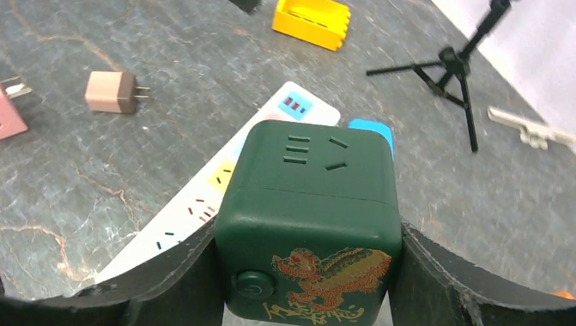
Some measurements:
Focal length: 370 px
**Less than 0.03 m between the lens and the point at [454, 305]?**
Nope

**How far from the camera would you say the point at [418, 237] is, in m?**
0.110 m

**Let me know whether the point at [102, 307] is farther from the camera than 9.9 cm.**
Nope

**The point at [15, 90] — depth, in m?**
0.404 m

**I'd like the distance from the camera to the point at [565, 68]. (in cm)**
53.5 cm

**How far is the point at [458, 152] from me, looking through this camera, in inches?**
19.3 in

